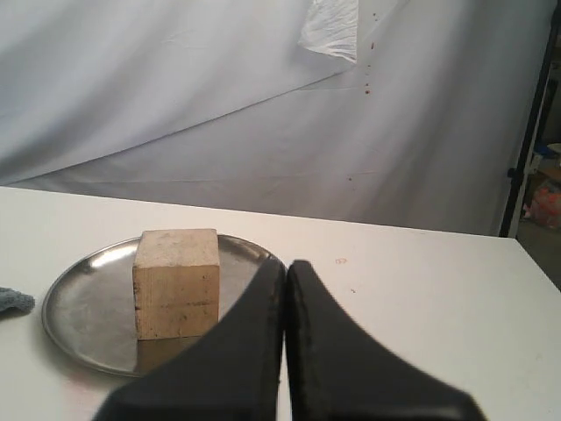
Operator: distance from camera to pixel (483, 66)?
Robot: 1122 mm
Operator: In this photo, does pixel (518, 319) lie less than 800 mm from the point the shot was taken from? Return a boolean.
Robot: True
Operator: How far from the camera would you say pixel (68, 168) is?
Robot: 1273 mm
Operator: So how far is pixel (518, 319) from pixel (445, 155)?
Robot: 775 mm
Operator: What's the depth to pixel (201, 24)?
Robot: 1106 mm
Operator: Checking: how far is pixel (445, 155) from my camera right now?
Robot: 1206 mm
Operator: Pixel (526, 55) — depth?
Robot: 1104 mm
